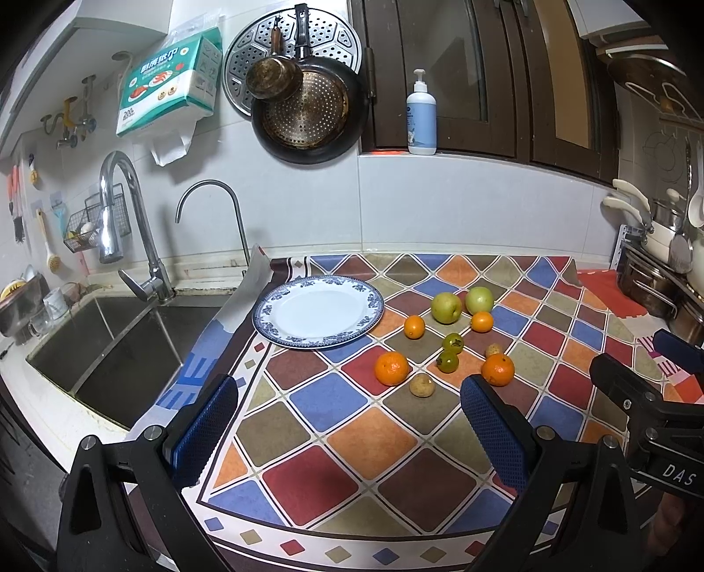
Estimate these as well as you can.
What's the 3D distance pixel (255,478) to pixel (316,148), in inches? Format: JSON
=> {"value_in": 20.1}
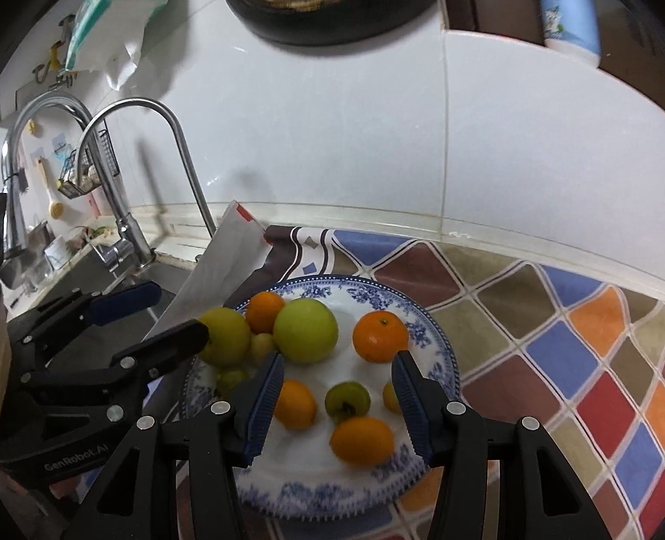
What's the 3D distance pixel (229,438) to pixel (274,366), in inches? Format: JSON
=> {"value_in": 1.6}
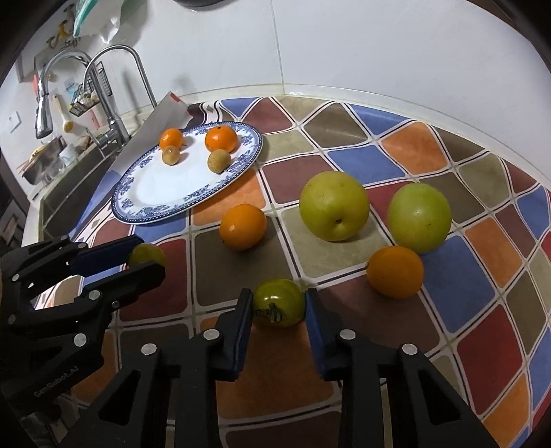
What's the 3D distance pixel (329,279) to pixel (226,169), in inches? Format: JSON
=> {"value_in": 6.2}
